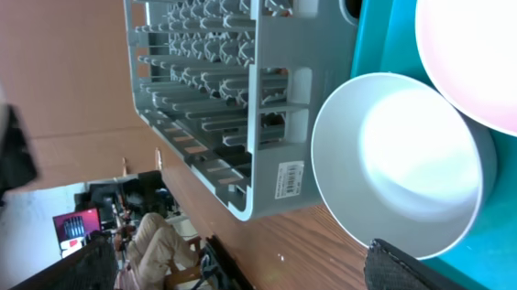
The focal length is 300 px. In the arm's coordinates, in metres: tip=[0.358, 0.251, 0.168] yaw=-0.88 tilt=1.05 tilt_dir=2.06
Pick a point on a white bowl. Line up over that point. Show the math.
White bowl: pixel (403, 159)
Where the gripper would land: (482, 168)
Error right in the picture ≈ -0.050 m
Error up in the picture ≈ -0.008 m (measured in the arm's xy plane; from this camera angle, the point appears above the landing spot)
Picture right, in the arm's axes = (cos(yaw), sin(yaw)) = (cos(-0.88), sin(-0.88)) = (0.637, -0.771)
Picture up, in the arm's axes = (-sin(yaw), cos(yaw)) = (0.771, 0.637)
Move = error right × picture right + error up × picture up = -0.050 × (0.637, -0.771) + (-0.008) × (0.771, 0.637) = (-0.038, 0.033) m
New position = tip + move = (0.358, 0.251) + (-0.038, 0.033) = (0.320, 0.284) m
Length of the move = √((-0.038)² + 0.033²) = 0.050 m
Lined up already (within 0.02 m)? 0.050 ≥ 0.02, so no
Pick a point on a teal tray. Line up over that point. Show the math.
Teal tray: pixel (489, 263)
Where the gripper would land: (482, 168)
Error right in the picture ≈ 0.012 m
Error up in the picture ≈ -0.061 m
Picture right, in the arm's axes = (cos(yaw), sin(yaw)) = (cos(-0.88), sin(-0.88)) = (0.637, -0.771)
Picture up, in the arm's axes = (-sin(yaw), cos(yaw)) = (0.771, 0.637)
Move = error right × picture right + error up × picture up = 0.012 × (0.637, -0.771) + (-0.061) × (0.771, 0.637) = (-0.039, -0.048) m
New position = tip + move = (0.358, 0.251) + (-0.039, -0.048) = (0.319, 0.203) m
Length of the move = √((-0.039)² + (-0.048)²) = 0.062 m
Lined up already (within 0.02 m)? 0.062 ≥ 0.02, so no
